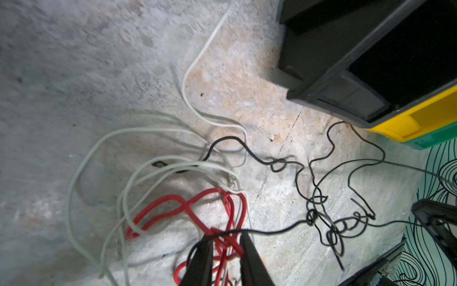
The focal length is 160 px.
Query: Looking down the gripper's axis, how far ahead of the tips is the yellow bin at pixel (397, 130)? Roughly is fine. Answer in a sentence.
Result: Looking down the gripper's axis, the fingertips are behind the yellow bin at pixel (397, 130) by 11 cm.
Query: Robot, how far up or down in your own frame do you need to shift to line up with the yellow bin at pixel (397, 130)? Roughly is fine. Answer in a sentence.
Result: Relative to where the jaws point in the wrist view, the yellow bin at pixel (397, 130) is 2 cm up.
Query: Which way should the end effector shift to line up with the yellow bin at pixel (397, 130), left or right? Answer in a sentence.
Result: Compared with the jaws, the yellow bin at pixel (397, 130) is off to the right.
